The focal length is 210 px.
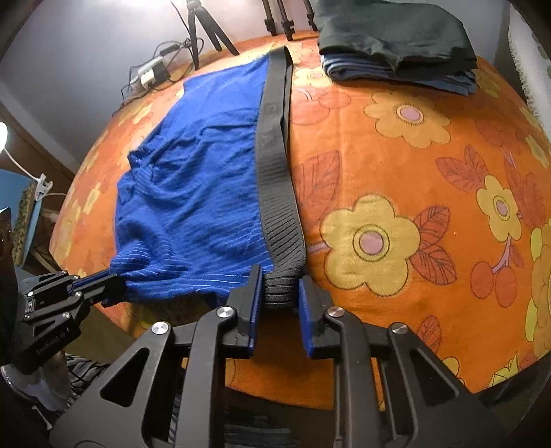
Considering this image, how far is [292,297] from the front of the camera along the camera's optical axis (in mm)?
112

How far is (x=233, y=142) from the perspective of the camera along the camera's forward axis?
0.690 feet

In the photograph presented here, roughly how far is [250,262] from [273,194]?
5.7 centimetres

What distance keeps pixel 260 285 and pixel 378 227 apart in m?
0.096

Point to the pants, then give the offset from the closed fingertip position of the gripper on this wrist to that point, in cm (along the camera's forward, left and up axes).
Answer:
(193, 193), offset (6.5, 8.2, 6.0)

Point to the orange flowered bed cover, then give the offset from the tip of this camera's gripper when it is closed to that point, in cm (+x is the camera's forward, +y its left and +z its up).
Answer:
(396, 193), offset (2.0, -9.4, 5.6)

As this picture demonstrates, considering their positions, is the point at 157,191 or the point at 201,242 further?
the point at 157,191

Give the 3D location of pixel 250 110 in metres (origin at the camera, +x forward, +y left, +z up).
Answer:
(0.231, 0.032, 0.128)

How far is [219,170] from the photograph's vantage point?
0.192 m

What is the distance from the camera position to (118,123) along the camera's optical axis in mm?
433

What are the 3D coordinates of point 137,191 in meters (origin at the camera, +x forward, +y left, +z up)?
(0.225, 0.175, 0.033)

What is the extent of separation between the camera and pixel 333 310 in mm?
77

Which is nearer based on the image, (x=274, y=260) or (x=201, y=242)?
(x=274, y=260)

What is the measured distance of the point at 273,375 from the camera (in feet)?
0.377

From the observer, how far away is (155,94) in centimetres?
41.3

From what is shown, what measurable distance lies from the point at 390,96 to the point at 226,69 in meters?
0.288

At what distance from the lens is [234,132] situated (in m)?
0.218

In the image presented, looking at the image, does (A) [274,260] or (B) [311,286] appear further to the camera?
(A) [274,260]

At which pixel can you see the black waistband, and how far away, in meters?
(276,162), 0.180 meters

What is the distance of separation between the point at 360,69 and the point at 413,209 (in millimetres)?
188
